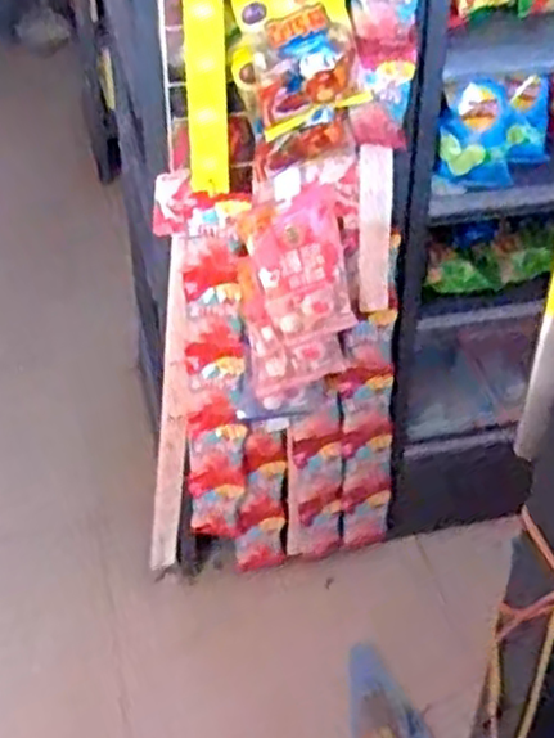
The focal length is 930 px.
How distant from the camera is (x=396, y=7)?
1.208m

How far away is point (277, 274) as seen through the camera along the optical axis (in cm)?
134.2

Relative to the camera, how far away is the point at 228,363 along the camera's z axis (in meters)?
1.463

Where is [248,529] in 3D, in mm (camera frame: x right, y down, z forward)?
(-54, 304, 1775)

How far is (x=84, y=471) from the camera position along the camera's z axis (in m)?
2.113

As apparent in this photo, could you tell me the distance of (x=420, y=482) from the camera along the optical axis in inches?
70.33

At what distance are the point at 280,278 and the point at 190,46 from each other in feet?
1.126

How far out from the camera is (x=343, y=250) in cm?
145.7

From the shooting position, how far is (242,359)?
1443 millimetres

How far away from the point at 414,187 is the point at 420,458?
53.2 cm

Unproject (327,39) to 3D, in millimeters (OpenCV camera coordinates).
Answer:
(66, -432, 1203)

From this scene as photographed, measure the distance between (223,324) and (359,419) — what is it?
0.341 m

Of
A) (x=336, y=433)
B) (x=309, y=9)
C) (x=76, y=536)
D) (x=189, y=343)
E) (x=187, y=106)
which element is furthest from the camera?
(x=76, y=536)

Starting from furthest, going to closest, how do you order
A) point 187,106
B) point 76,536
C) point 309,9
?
point 76,536 > point 187,106 > point 309,9

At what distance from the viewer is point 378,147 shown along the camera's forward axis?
1.344m

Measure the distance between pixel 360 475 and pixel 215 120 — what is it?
28.41 inches

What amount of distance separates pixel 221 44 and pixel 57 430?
1.219 m

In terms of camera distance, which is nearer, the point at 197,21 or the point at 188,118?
the point at 197,21

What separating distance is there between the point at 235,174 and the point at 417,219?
35.5 cm

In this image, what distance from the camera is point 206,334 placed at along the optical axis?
1.455 metres

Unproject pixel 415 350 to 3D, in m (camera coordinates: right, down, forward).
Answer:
(0.253, -0.034, 1.691)

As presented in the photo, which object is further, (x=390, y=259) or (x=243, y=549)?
(x=243, y=549)

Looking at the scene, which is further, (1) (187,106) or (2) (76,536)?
(2) (76,536)
